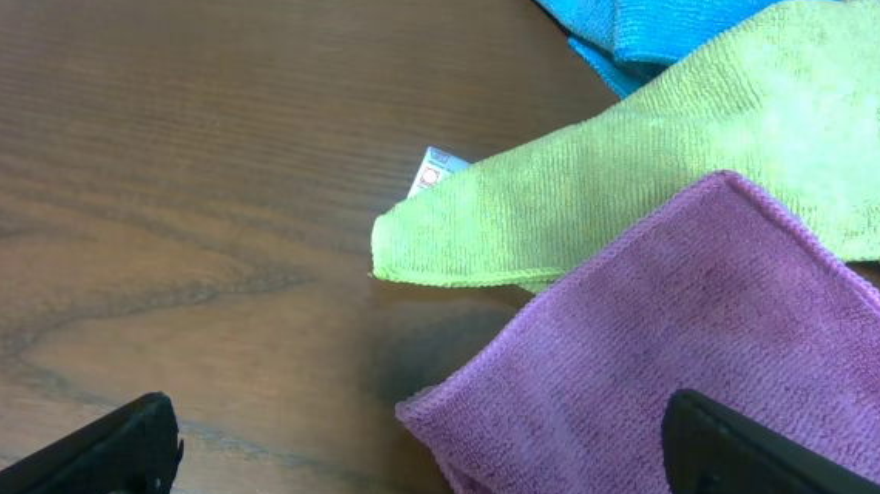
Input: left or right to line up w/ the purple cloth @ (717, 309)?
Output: right
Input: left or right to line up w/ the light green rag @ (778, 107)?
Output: right
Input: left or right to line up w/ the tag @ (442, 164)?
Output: right
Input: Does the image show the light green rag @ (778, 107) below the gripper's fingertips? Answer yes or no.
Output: No.
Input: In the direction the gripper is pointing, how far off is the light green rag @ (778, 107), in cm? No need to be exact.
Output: Close to 10 centimeters.
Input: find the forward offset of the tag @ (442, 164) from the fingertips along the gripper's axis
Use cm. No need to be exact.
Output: 14 centimeters from the fingertips.
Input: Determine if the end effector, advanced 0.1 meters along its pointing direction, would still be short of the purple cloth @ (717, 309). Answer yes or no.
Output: no
